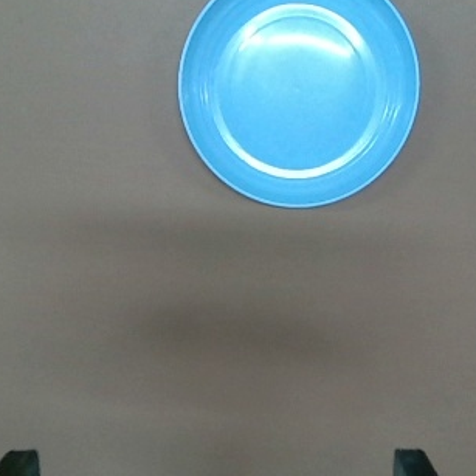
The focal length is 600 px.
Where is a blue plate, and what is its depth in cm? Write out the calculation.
Pixel: (301, 72)
Opposite edges: (179, 83), (417, 83)
Size in pixels = 417 - 179 = 238 px
Physical size ≈ 19.6 cm
Depth = focal length · physical size / size in pixels = 600 · 19.6 / 238 = 49.4 cm
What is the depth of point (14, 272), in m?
0.551
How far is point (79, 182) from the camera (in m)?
0.532
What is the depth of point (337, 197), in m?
0.514
